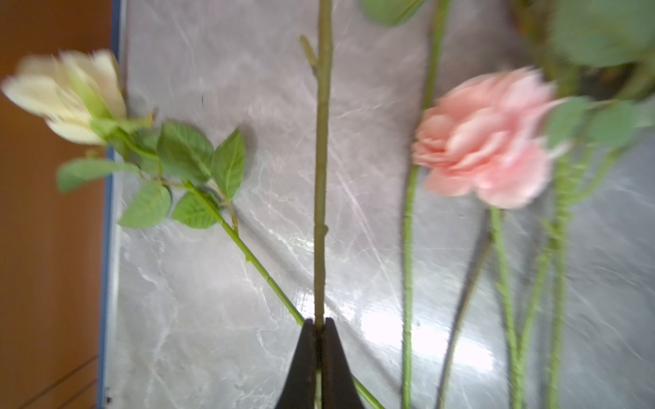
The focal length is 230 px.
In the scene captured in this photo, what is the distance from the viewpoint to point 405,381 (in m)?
0.182

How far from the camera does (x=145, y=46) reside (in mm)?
196

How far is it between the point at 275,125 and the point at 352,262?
0.119 meters

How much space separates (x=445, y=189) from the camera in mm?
133

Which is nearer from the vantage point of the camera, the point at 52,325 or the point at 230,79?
the point at 230,79

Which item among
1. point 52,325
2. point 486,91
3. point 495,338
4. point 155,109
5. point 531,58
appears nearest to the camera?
point 486,91

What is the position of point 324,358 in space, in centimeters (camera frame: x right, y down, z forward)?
(0.2, 4.5, 7.0)

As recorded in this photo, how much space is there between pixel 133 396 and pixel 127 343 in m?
0.058

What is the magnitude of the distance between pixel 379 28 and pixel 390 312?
0.645 ft

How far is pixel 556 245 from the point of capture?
141mm

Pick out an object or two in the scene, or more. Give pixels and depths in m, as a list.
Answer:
- cream rose [71, 99]: 0.174 m

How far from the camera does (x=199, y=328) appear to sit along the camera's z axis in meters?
0.218

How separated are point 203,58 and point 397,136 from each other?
166mm

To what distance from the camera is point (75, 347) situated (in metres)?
0.272

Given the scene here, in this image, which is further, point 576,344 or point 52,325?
point 52,325

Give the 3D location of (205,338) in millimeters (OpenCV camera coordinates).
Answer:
(-108, 123, 218)

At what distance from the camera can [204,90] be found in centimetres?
19.0

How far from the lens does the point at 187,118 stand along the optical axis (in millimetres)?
196
